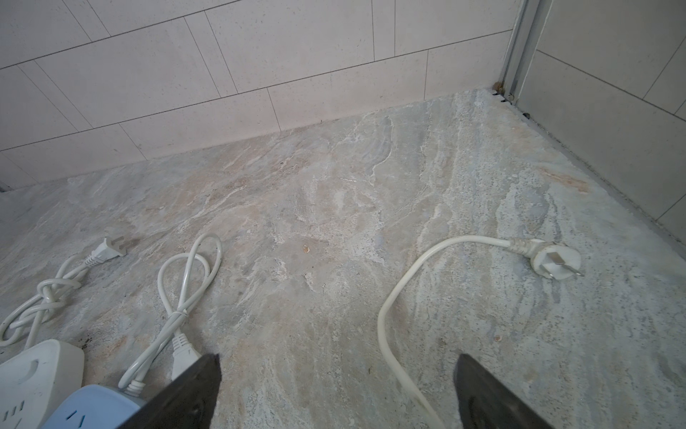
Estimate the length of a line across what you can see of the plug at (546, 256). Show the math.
True size ~ 3.0 cm
Edges: (542, 276), (549, 242)
Size in the image = sqrt((549 - 542)**2 + (276 - 242)**2) = 35 px
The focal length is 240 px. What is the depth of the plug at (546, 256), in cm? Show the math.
Depth = focal length * true size / size in the image = 240 * 3.0 / 35 = 20.6 cm
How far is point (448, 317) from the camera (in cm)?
21.4
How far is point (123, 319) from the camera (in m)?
0.281
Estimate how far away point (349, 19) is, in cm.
40.8
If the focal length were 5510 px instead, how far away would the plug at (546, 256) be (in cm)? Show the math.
Depth = focal length * true size / size in the image = 5510 * 3.0 / 35 = 472.3 cm
